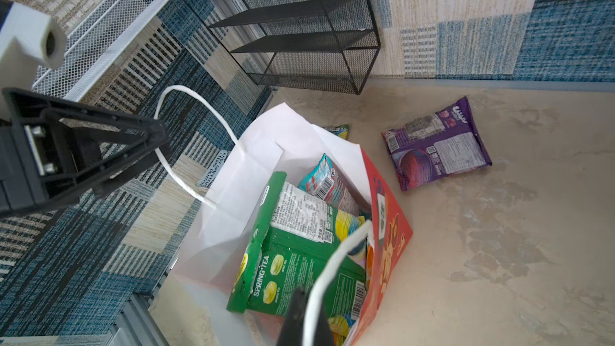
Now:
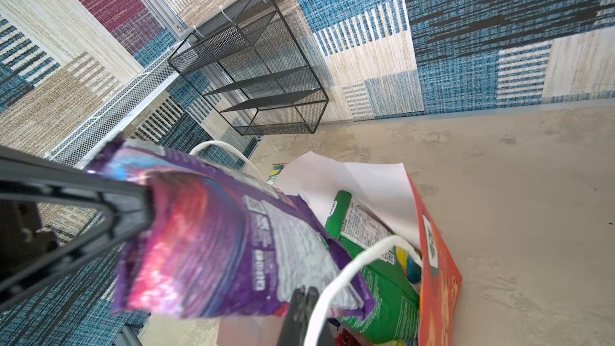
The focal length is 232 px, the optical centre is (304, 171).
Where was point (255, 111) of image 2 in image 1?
[272, 54]
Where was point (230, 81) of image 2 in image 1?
[242, 7]
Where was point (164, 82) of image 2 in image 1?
[153, 2]
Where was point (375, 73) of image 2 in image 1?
[460, 13]
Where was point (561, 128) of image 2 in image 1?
out of view
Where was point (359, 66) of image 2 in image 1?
[438, 0]
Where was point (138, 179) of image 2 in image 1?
moved
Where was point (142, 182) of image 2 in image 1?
moved
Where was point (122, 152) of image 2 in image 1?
moved
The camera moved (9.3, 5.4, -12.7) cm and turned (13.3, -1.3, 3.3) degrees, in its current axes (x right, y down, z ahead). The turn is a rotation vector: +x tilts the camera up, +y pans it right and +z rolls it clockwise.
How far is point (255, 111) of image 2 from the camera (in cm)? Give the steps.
Match in image 1: (272, 54)
Lens distortion: small, but non-square pixels can throw off triangulation
Depth ≈ 81.9 cm
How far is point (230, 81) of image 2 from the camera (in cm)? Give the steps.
Match in image 1: (242, 7)
Lens distortion: small, but non-square pixels can throw off triangulation
Depth ≈ 80.5 cm
